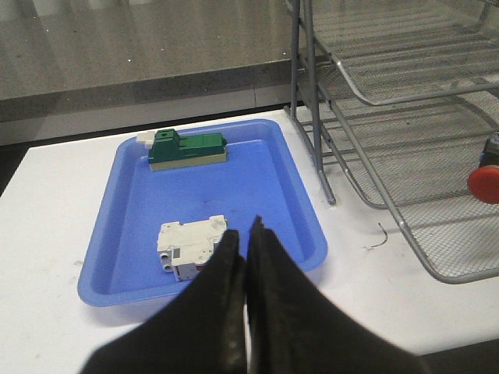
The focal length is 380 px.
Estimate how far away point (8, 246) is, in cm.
48.9
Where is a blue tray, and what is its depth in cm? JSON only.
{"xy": [259, 182], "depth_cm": 54.3}
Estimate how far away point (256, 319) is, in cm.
9.1
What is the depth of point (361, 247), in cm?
43.3
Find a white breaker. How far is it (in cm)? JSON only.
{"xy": [185, 245], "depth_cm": 40.9}
